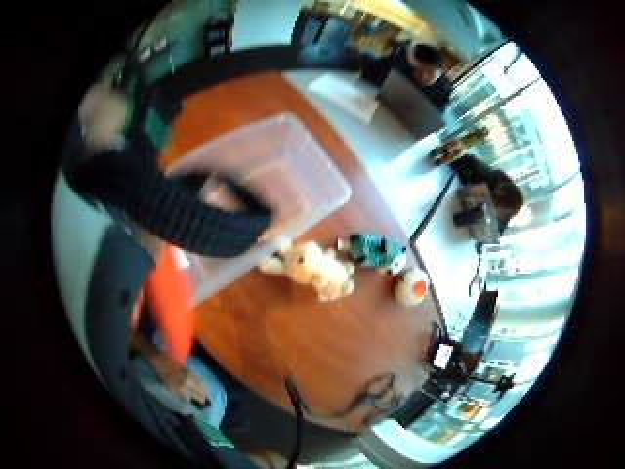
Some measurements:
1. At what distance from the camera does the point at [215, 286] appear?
17.0 cm
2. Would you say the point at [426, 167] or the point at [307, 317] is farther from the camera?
the point at [426, 167]
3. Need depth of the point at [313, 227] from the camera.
34.4 cm
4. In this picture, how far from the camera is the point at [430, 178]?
54.6 cm
